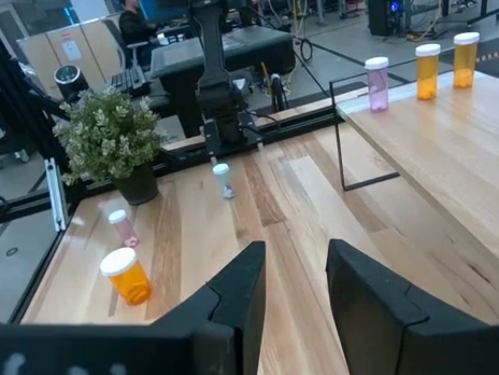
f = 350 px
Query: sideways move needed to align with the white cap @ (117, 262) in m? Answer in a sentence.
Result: For the fingers to line up with the white cap @ (117, 262), the hand should shift 0.197 m left.
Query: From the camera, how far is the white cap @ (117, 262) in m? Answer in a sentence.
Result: The distance between the camera and the white cap @ (117, 262) comes out to 0.432 m.
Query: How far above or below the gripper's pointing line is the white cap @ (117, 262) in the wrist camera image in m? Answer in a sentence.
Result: The up/down move of the end effector in its own frame that lines it up with the white cap @ (117, 262) is 0.176 m down.
